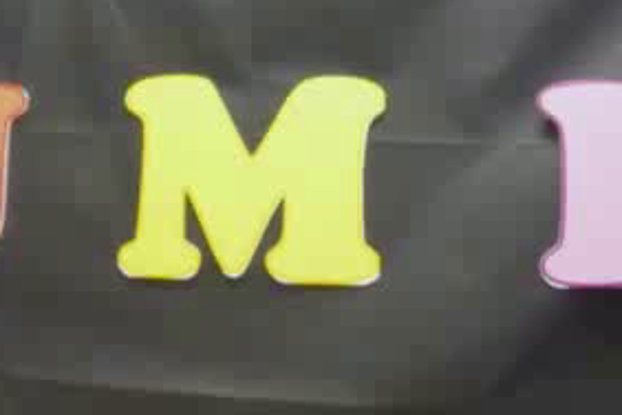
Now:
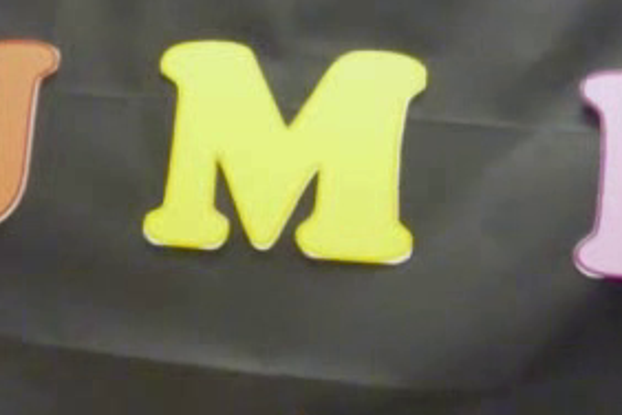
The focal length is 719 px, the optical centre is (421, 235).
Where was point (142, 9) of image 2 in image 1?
[104, 46]
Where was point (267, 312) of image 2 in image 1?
[242, 337]
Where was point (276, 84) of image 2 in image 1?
[238, 114]
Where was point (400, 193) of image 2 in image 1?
[365, 214]
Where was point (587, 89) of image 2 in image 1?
[545, 101]
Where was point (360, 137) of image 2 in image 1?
[323, 162]
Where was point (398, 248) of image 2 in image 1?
[366, 269]
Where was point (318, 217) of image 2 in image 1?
[286, 242]
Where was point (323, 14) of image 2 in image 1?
[280, 41]
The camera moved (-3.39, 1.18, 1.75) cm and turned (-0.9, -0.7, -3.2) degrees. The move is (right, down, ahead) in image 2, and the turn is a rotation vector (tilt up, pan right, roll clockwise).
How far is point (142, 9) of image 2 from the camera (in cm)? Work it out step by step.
In image 1: (104, 46)
Lens distortion: too large to triangulate
Depth ≈ 90.7 cm
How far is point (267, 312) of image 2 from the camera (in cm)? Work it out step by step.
In image 1: (242, 337)
Lens distortion: too large to triangulate
Depth ≈ 93.2 cm
